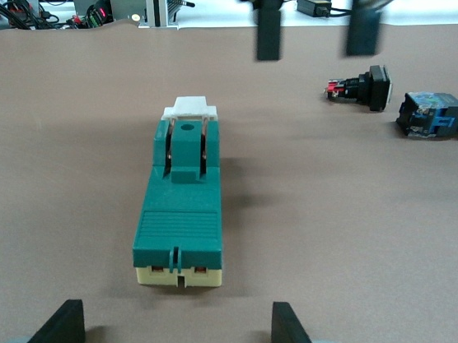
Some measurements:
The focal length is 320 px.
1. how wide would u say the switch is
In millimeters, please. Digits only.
43
